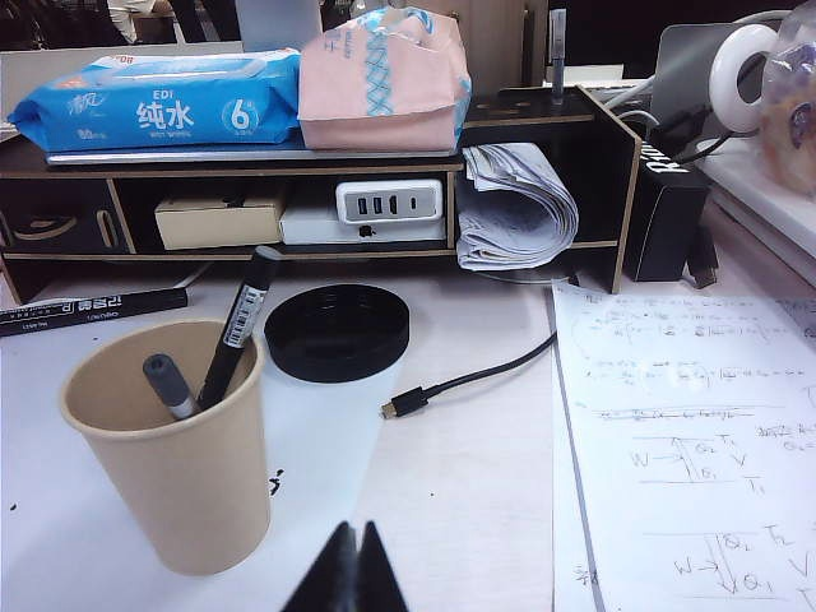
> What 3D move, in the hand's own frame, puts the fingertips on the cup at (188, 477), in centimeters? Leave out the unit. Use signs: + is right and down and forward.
(-7.5, 8.3, 8.4)
